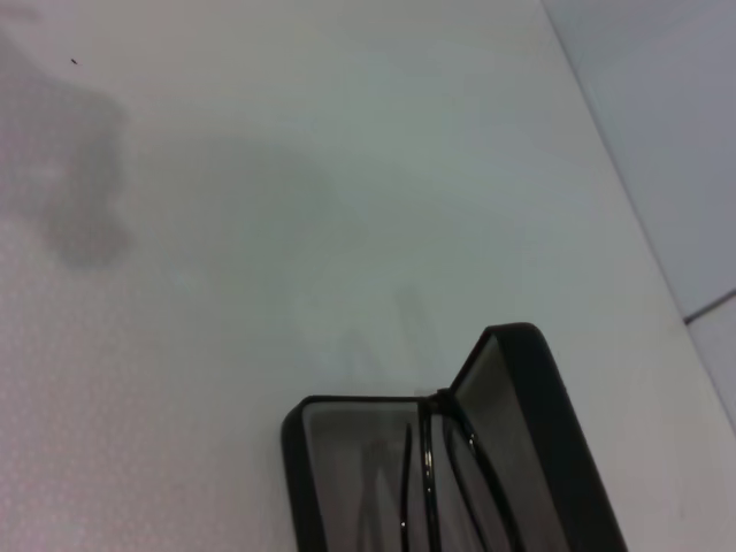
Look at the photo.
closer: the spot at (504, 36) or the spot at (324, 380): The spot at (324, 380)
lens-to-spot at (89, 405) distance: 0.196 m
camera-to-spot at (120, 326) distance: 0.213 m
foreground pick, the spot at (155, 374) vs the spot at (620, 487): The spot at (155, 374)
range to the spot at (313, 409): 0.227 m
